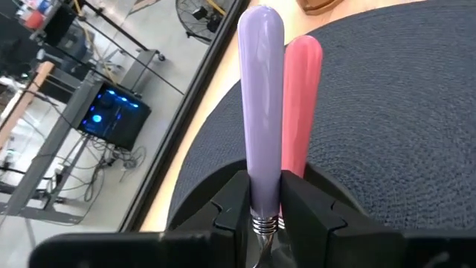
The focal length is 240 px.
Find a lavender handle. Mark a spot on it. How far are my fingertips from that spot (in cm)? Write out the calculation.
Where the fingertips would meet: at (262, 178), depth ≈ 11.0 cm
Lavender handle: at (260, 23), depth ≈ 7.5 cm
Forward = object depth − fingertip depth = 7.5 − 11.0 = -3.5 cm
Right of the fingertips ≈ -0.4 cm
Down from the fingertips ≈ -5.4 cm
Distance = √(forward² + right² + down²) = √((-3.5)² + (-0.4)² + (-5.4)²) = 6.4 cm
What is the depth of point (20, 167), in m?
2.817
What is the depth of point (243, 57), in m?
0.081
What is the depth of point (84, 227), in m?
2.340
